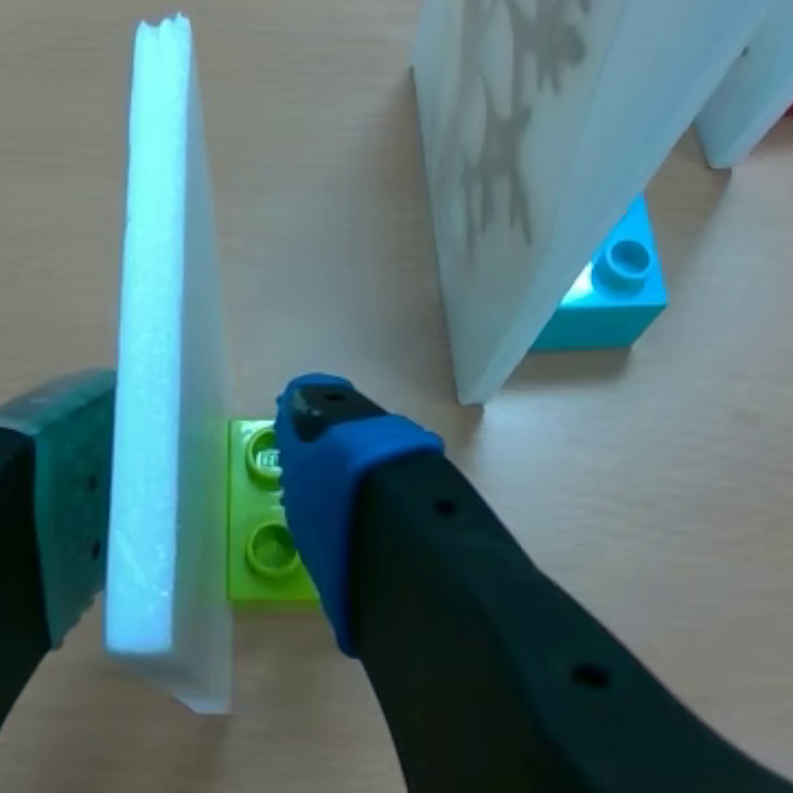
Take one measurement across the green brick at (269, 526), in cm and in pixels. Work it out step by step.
Actual span ≈ 3.4 cm
Endpoints: (267, 418), (271, 604)
Span in the image = √((271 - 267)² + (604 - 418)²) = 186 px
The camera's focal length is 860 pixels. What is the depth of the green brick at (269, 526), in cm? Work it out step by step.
Depth = focal length × actual span / span in the image = 860 × 3.4 / 186 = 15.7 cm
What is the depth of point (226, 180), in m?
0.20
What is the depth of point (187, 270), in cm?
8.3
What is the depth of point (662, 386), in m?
0.17
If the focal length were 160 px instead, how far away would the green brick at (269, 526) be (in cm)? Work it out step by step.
Depth = focal length × actual span / span in the image = 160 × 3.4 / 186 = 2.9 cm
